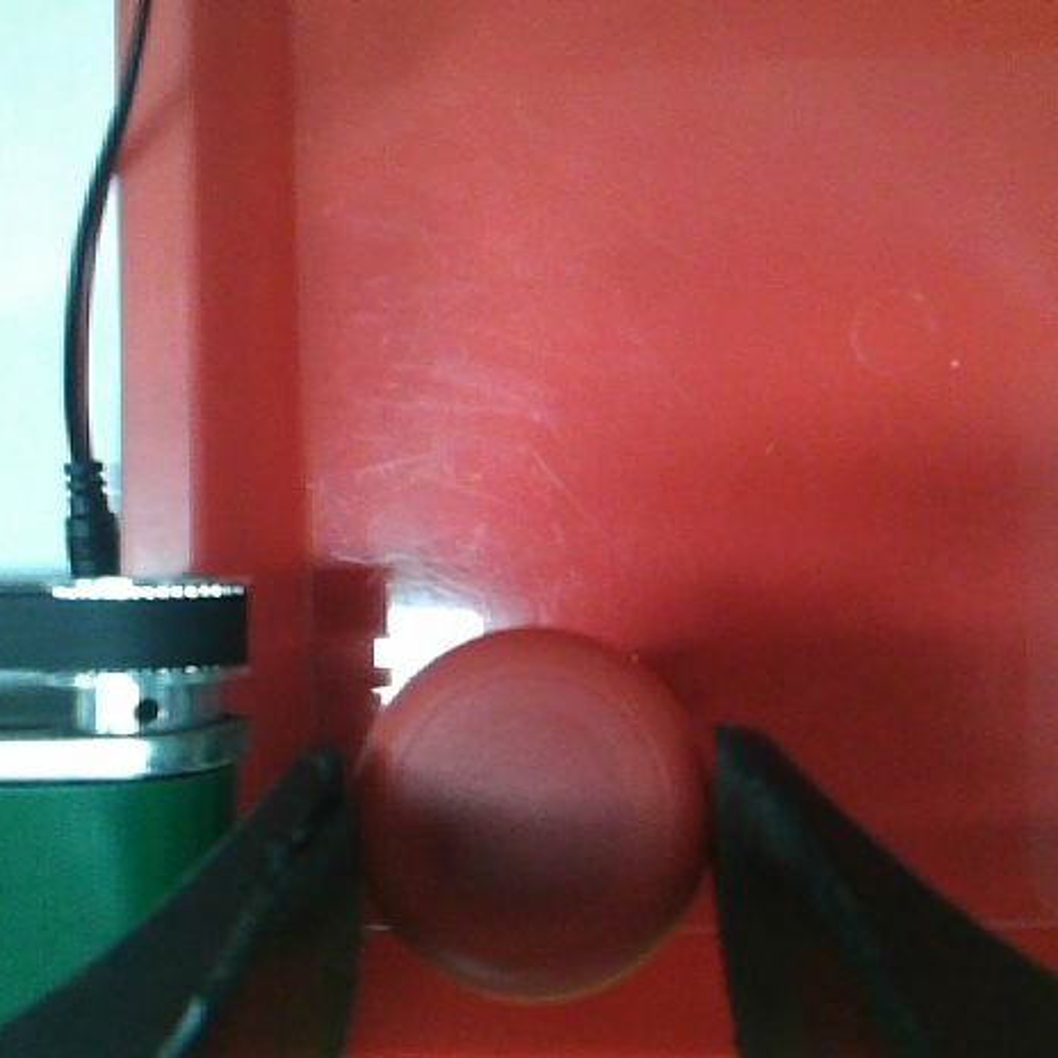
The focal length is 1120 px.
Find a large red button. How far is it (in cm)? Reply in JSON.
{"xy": [532, 780], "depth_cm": 11.3}
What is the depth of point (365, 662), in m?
0.21
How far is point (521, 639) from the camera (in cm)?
12.2
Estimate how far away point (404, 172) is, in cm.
22.0
